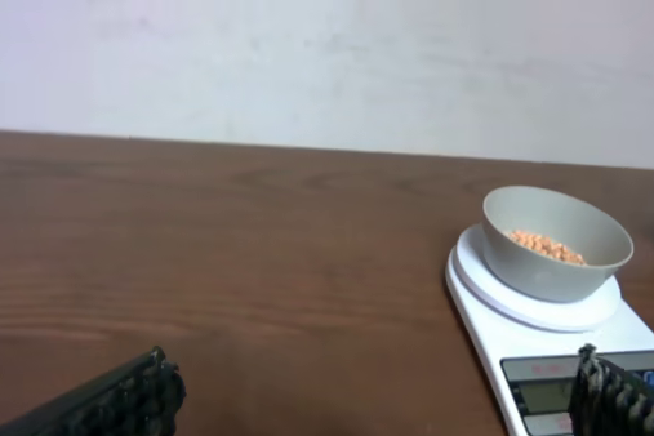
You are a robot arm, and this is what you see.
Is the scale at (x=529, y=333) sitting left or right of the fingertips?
From what I can see, right.
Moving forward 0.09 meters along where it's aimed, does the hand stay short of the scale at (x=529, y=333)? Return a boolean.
True
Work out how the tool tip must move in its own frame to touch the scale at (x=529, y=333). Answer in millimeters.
Go 113 millimeters right, 133 millimeters down and 176 millimeters forward.
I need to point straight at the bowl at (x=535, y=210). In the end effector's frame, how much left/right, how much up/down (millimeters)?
Aligning the claw with the bowl at (x=535, y=210) in the gripper frame takes 146 millimeters right and 81 millimeters down.
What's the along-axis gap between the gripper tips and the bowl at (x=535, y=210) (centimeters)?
28.7 centimeters forward.
